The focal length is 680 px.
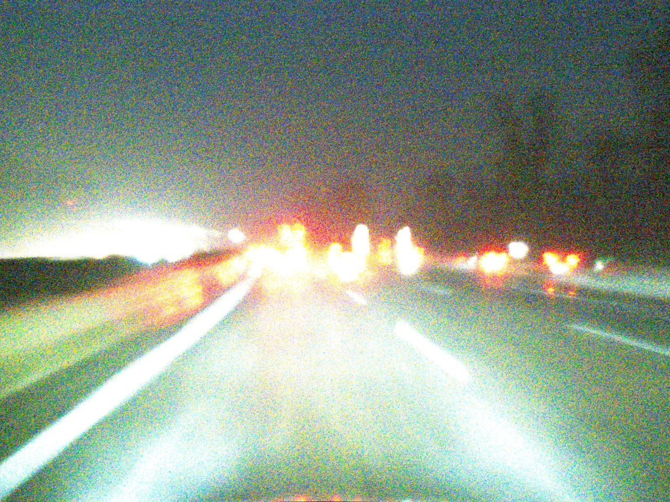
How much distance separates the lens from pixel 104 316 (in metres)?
10.7

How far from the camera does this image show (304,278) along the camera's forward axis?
33.0 meters

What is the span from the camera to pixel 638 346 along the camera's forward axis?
434 inches

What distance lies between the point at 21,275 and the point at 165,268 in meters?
8.41

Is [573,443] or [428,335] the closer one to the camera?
[573,443]

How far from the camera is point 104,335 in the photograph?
10.6m

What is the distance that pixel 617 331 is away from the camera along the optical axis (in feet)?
41.2

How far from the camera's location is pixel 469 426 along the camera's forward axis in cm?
592

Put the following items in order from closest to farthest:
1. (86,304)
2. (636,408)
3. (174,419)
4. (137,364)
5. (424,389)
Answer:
(174,419)
(636,408)
(424,389)
(137,364)
(86,304)

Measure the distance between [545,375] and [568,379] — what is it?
31 cm

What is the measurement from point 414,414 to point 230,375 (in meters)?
2.61

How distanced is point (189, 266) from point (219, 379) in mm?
15077

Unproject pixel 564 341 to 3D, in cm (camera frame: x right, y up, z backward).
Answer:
(388, -146, -1156)

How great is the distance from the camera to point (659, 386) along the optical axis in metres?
7.69

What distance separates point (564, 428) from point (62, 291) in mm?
7689

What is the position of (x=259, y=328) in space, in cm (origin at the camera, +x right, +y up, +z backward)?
(-146, -142, -1303)

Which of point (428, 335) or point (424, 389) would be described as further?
point (428, 335)

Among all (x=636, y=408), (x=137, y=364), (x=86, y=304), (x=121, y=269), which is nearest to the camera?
(x=636, y=408)

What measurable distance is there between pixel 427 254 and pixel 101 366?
63.2 m

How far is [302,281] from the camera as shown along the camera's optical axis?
32911 millimetres

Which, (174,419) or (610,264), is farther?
(610,264)

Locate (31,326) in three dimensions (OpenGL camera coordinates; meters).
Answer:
(-3.54, -0.84, -7.82)

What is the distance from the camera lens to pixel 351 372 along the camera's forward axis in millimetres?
8378
